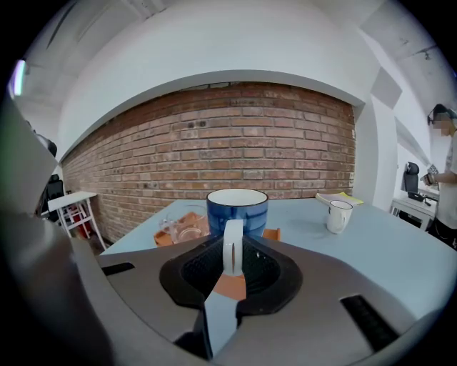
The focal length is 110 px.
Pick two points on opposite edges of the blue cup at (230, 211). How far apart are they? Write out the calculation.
True size ≈ 6.7 cm
Endpoints: (207, 211), (266, 212)
Size in the image = √((266 - 207)² + (212 - 211)²) = 59 px
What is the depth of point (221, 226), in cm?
11.2
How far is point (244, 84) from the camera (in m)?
0.485
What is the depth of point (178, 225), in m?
0.217
